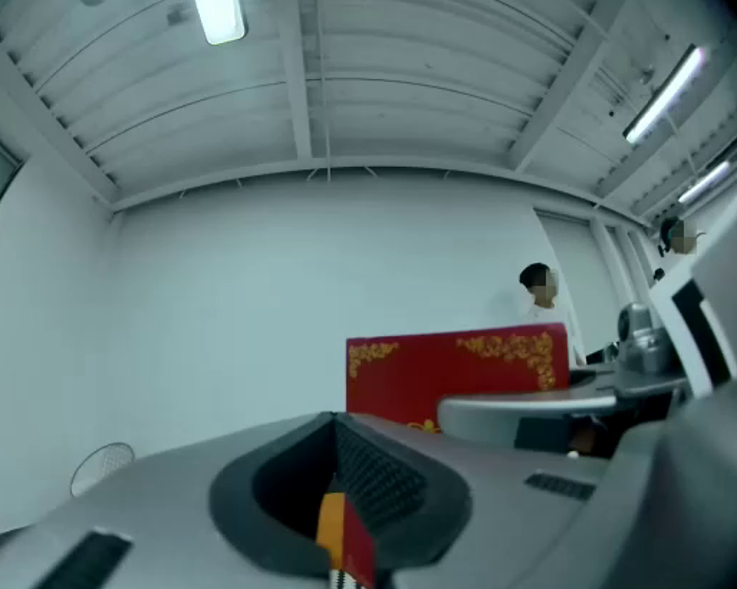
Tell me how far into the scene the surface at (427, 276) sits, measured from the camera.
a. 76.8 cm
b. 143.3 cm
b.

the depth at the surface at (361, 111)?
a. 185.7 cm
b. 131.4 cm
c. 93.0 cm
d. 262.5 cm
b.

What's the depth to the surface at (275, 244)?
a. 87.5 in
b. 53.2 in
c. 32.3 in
b.

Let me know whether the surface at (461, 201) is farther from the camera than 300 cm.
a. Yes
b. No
b.

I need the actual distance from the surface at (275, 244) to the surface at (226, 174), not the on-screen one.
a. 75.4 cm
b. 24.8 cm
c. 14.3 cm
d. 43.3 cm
a.

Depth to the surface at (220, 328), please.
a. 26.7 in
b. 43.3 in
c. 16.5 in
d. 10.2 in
b.

